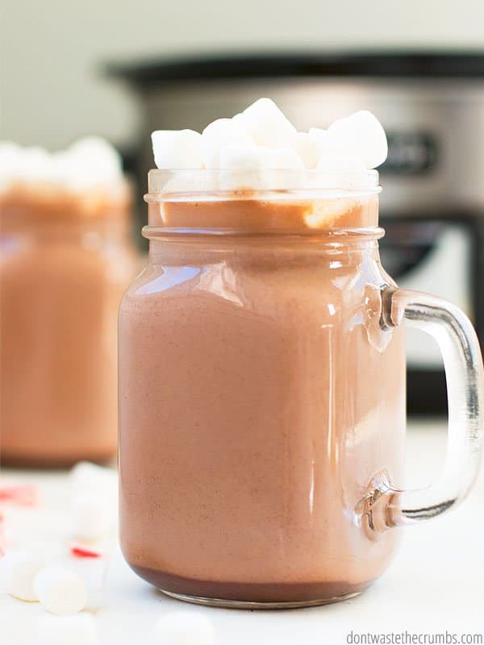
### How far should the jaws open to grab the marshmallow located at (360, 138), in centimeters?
1.4cm

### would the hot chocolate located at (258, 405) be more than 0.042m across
yep

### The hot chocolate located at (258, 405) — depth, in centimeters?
46.8cm

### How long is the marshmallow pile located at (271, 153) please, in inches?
2.7in

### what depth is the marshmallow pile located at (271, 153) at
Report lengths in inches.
18.6in

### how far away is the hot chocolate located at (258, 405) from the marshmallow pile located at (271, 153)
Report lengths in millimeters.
73mm

